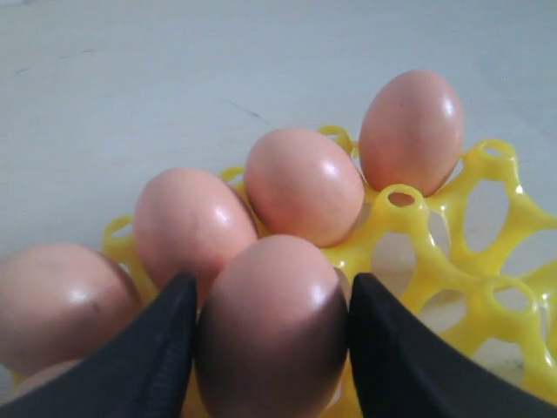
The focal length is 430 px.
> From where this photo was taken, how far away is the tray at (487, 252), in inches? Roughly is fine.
7 inches.
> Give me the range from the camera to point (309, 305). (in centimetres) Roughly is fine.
10 centimetres.
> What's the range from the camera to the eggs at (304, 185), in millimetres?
151 millimetres.
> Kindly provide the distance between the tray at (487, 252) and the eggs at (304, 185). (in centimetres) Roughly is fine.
9 centimetres.
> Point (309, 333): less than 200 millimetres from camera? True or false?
True.
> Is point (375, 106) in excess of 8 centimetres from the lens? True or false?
True.
